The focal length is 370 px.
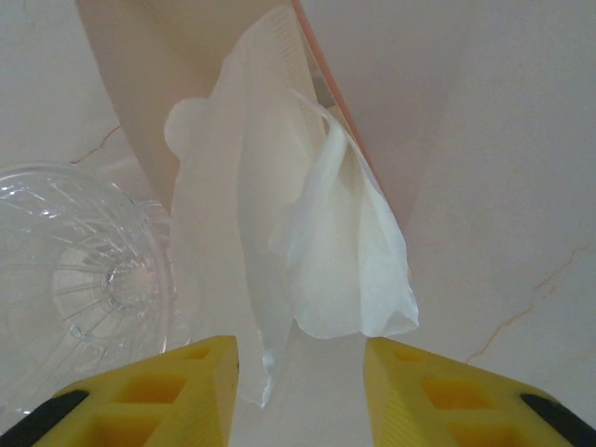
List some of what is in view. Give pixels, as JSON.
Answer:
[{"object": "loose coffee filters", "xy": [307, 233]}]

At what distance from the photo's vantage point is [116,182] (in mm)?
218

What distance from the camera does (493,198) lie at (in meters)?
0.204

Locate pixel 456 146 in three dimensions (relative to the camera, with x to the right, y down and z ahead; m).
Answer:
(0.091, -0.044, 0.207)

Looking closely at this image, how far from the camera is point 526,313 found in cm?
20.0

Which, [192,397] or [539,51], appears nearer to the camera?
[192,397]

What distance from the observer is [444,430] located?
0.054 meters

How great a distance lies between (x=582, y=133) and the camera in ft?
0.665

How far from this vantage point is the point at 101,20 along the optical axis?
0.735 ft

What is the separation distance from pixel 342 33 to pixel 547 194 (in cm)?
14.9

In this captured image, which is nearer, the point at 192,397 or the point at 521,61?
the point at 192,397

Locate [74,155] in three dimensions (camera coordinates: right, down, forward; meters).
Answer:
(-0.135, -0.042, 0.221)

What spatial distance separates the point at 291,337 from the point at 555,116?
19.4cm

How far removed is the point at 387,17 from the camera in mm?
213

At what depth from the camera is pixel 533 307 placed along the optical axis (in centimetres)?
20.0

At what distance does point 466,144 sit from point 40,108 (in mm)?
257

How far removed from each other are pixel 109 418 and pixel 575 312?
9.11 inches
